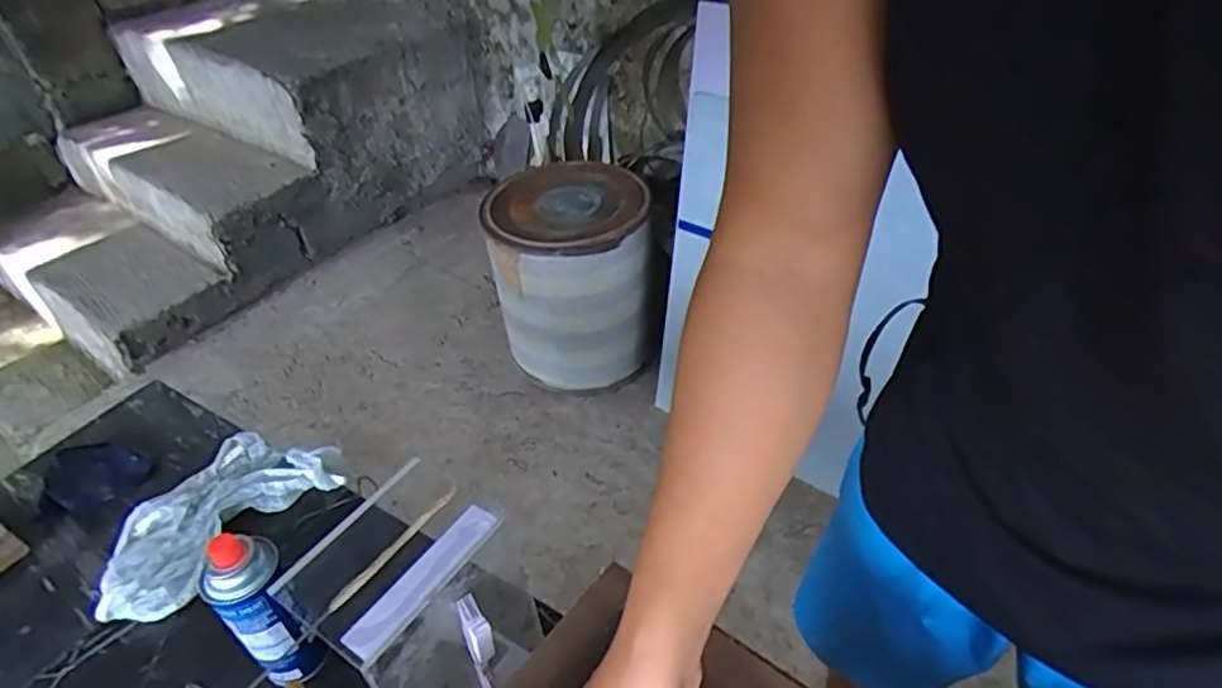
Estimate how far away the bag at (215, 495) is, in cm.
85.0
